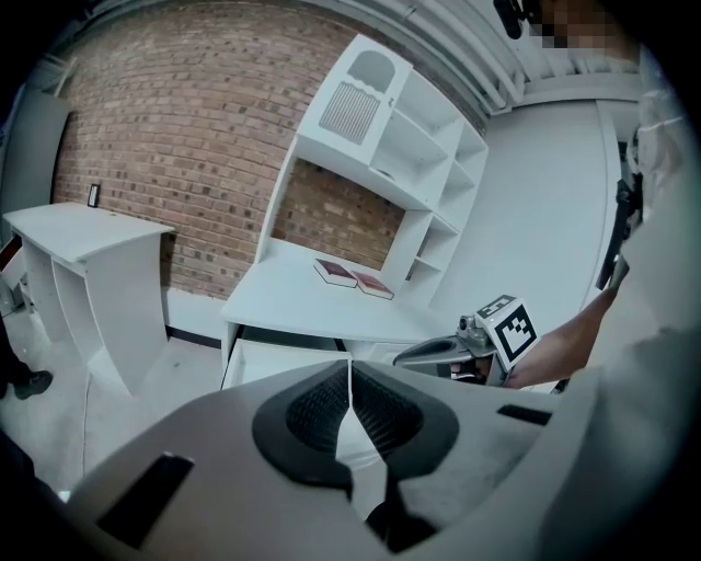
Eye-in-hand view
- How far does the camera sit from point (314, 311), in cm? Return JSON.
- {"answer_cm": 45}
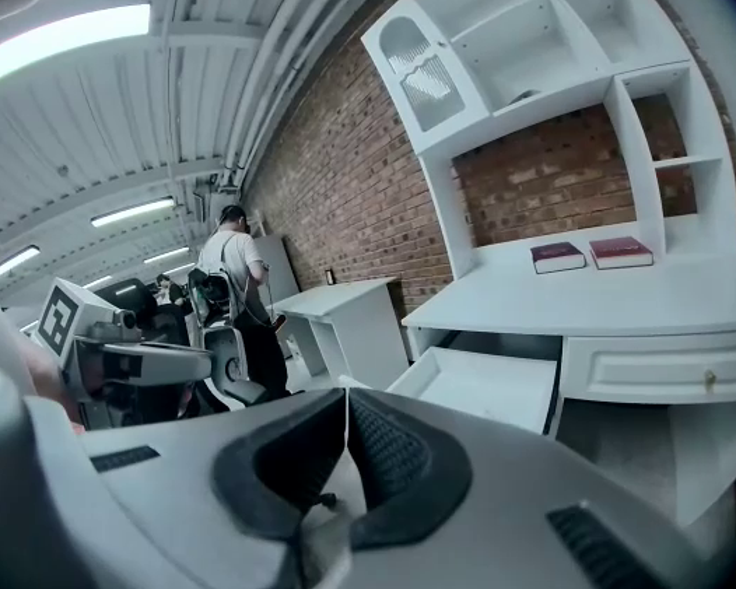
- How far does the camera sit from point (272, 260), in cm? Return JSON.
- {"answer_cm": 231}
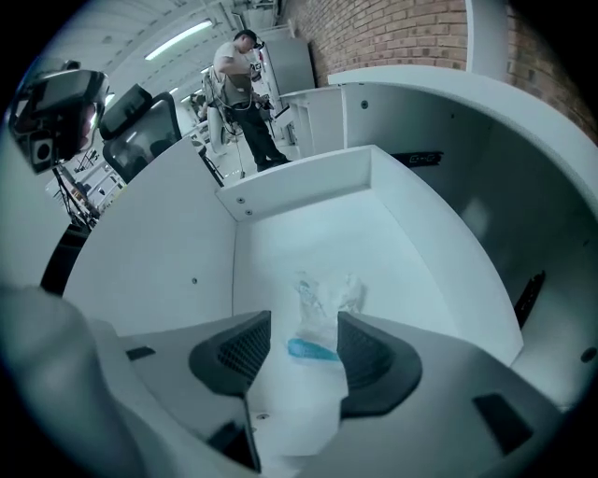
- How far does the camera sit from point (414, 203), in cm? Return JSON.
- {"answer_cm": 16}
